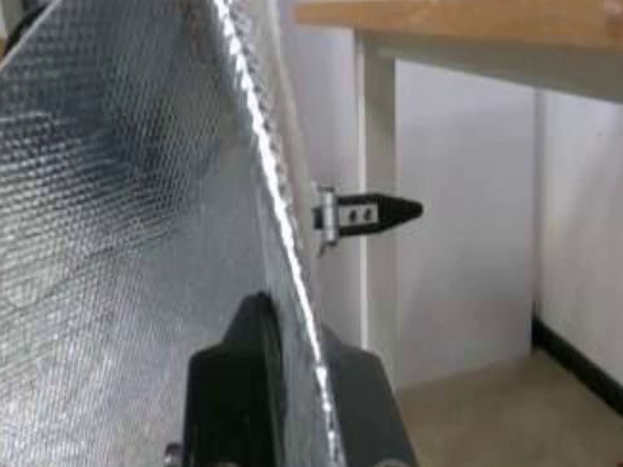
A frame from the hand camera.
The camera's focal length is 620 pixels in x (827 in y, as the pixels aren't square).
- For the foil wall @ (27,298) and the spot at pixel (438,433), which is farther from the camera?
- The spot at pixel (438,433).
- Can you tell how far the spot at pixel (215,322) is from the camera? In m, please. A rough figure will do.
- About 0.17m.
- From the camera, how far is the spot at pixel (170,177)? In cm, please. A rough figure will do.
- I'd estimate 17cm.
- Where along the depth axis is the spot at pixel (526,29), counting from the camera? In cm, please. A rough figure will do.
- About 35cm.
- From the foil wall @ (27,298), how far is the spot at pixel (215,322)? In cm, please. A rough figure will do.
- approx 5cm
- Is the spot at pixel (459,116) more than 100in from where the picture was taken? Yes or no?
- No.
